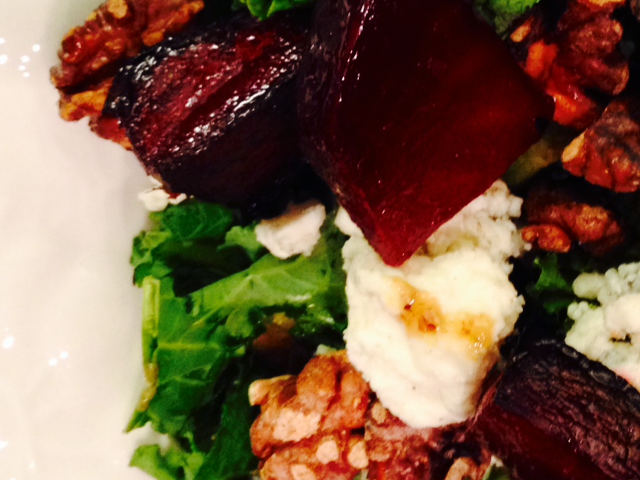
* **d(the roasted beet chunk seen at (408, 92), the white cheese crumble seen at (435, 311)):** 3.2 cm.
* **distance from camera to the kale leaf seen at (222, 360):** 19.8 cm.
* **camera range to the roasted beet chunk seen at (408, 92):** 17.4 cm.
* **camera depth of the white cheese crumble seen at (435, 311):** 18.1 cm.
* **the kale leaf seen at (222, 360) distance from the surface at (343, 61):** 5.6 cm.
* **range to the surface at (343, 61):** 17.1 cm.
* **sensor-to-surface at (201, 311) distance:** 19.6 cm.
